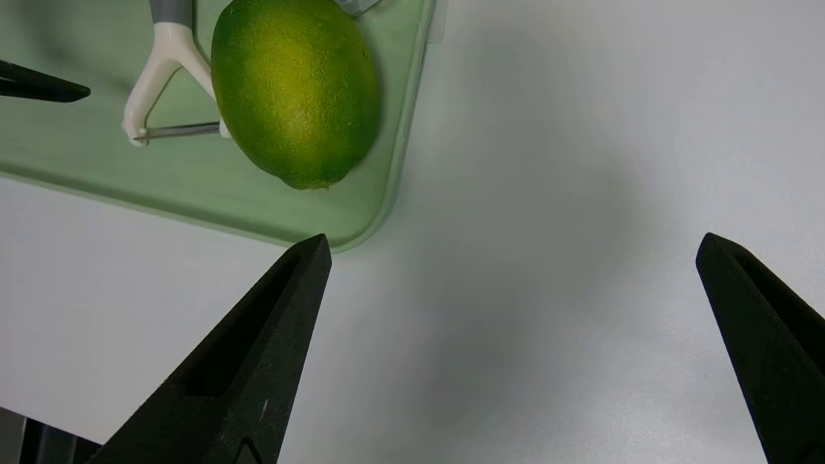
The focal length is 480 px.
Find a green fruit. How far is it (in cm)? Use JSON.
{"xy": [293, 65], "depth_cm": 17.9}
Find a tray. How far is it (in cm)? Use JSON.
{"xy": [188, 179], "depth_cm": 25.9}
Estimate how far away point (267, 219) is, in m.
0.25
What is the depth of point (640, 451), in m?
0.21
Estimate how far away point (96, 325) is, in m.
0.28
